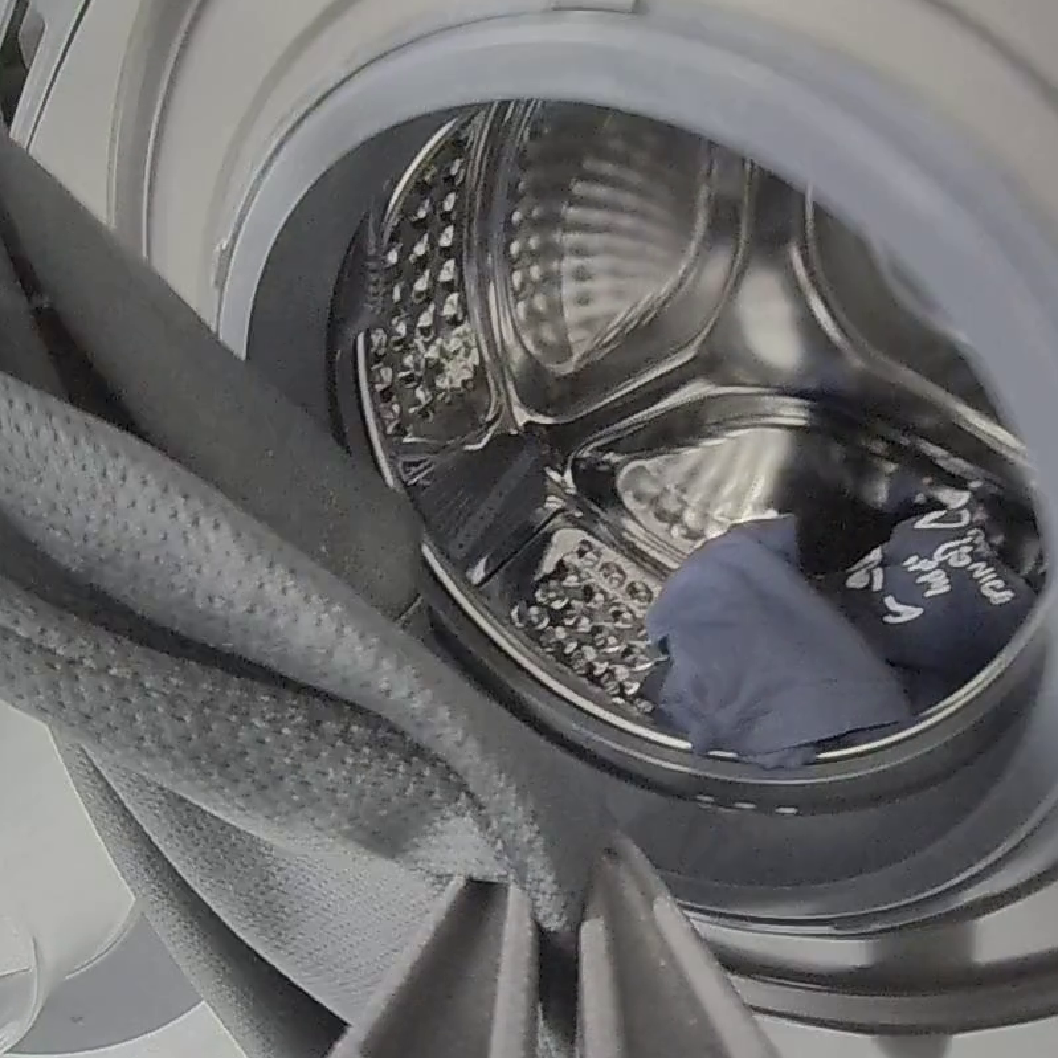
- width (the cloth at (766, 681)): 10.0 cm
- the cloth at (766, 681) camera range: 29.3 cm
